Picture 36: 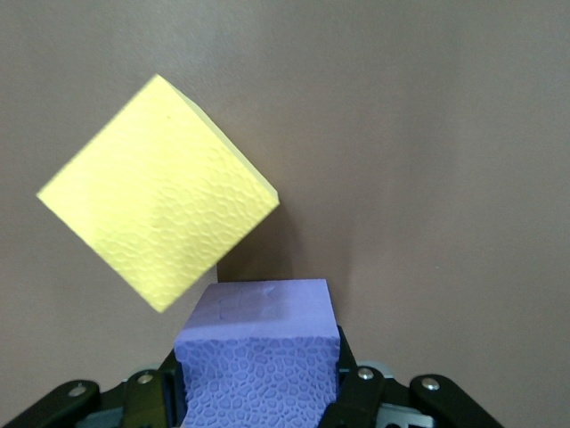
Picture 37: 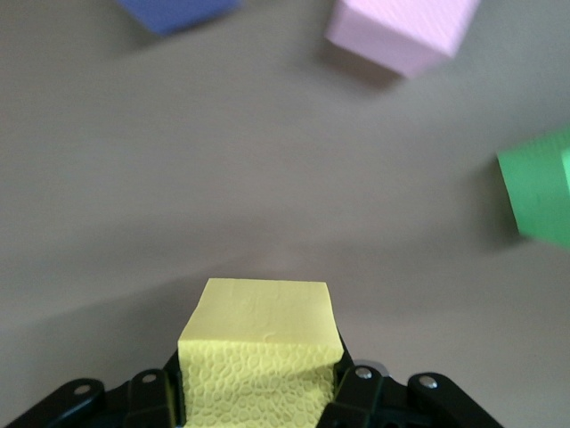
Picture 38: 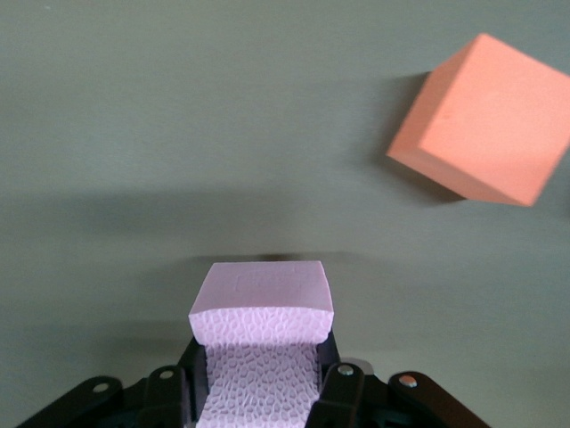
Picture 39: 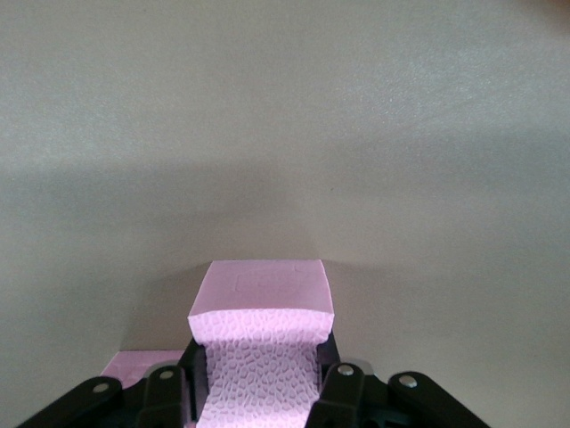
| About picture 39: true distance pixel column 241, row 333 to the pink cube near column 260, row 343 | 0.8 cm. |
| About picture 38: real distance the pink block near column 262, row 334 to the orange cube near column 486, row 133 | 13.8 cm. |
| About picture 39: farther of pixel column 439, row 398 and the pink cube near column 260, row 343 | The pink cube near column 260, row 343. |
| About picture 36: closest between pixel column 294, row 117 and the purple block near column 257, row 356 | The purple block near column 257, row 356. |
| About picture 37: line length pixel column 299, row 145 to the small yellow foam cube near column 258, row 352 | 15.6 cm. |
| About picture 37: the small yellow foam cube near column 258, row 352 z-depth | 12.0 cm. |
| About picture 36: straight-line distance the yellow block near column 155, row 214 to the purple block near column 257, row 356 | 6.1 cm. |
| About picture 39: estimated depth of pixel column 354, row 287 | 19.6 cm. |
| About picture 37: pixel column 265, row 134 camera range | 24.0 cm. |
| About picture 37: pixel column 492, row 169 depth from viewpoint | 24.2 cm. |
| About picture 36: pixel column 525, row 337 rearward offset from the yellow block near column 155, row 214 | 8.3 cm. |
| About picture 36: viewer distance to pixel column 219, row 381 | 12.2 cm. |
